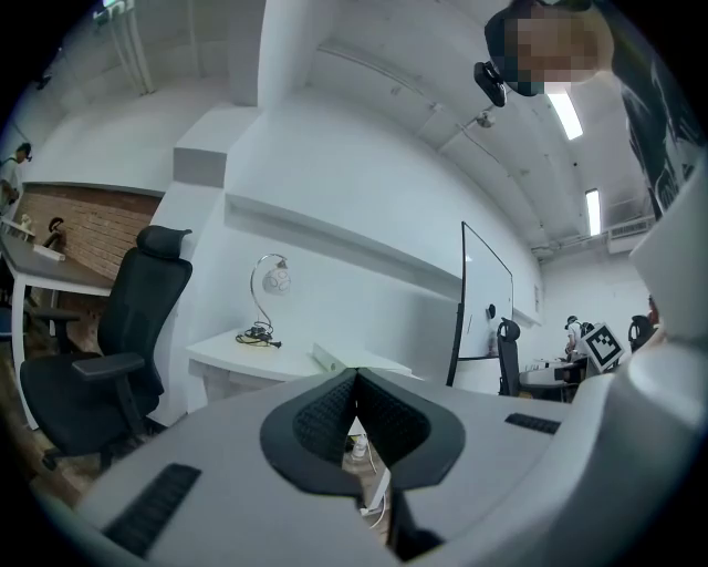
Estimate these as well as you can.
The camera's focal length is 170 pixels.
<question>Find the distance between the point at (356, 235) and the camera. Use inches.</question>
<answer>It's roughly 43.2 inches from the lens.</answer>
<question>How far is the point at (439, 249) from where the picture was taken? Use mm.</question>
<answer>About 1360 millimetres.</answer>
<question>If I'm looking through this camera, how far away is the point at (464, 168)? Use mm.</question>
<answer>Roughly 1807 millimetres from the viewpoint.</answer>
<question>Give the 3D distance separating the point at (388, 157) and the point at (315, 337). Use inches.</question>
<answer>About 64.6 inches apart.</answer>
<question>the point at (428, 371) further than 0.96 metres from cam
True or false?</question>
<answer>true</answer>
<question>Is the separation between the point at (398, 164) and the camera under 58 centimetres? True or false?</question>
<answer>false</answer>
